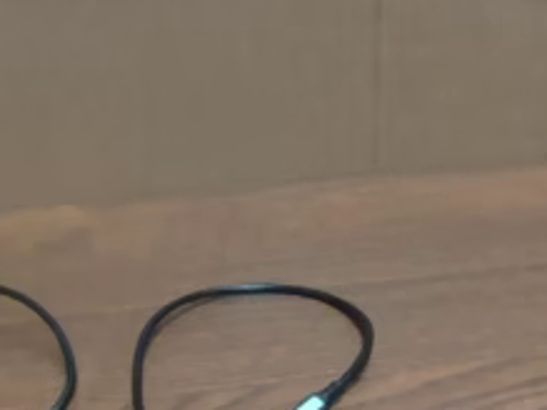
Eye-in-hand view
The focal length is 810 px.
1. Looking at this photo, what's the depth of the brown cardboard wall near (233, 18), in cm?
57.8
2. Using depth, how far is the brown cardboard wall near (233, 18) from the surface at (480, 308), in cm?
26.7
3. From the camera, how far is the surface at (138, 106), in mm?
591
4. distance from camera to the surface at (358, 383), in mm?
392
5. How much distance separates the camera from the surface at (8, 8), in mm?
557
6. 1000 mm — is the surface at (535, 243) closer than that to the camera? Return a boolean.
True
